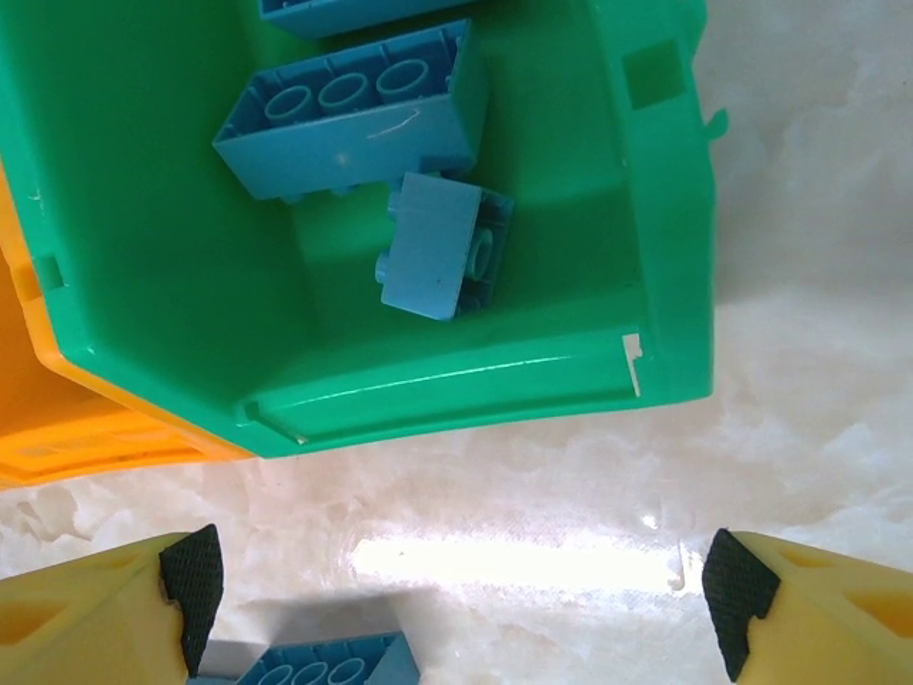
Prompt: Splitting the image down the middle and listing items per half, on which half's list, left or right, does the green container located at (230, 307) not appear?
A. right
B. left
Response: A.

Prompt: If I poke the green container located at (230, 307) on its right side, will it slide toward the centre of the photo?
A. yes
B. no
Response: B.

